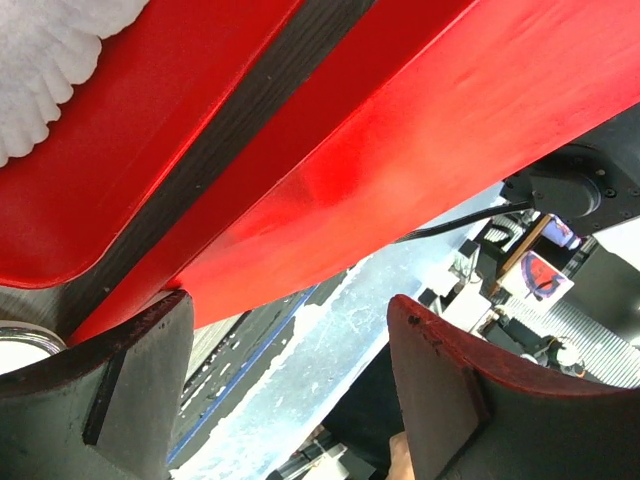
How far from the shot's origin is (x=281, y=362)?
1.397 feet

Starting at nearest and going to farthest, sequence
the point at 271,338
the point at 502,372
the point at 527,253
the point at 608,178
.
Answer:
the point at 502,372, the point at 608,178, the point at 271,338, the point at 527,253

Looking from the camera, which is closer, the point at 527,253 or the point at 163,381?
the point at 163,381

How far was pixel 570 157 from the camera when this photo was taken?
0.276m

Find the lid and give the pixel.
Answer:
(471, 110)

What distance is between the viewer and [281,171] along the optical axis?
0.104 m

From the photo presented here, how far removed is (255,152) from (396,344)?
70 millimetres

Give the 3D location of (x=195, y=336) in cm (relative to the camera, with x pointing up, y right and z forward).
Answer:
(-6.2, -8.0, 27.2)

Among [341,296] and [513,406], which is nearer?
[513,406]

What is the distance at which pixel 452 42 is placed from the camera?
0.280 feet

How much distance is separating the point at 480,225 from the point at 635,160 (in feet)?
1.818

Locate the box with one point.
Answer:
(71, 190)

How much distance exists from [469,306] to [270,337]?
2.466 ft

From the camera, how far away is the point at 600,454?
0.167 feet

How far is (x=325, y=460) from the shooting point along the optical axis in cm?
101.8

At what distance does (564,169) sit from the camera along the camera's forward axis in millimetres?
278

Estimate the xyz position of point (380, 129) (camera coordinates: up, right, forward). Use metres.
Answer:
(0.027, 0.015, 0.106)

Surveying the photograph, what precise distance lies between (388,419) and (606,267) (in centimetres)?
308.6

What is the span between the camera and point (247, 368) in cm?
36.6
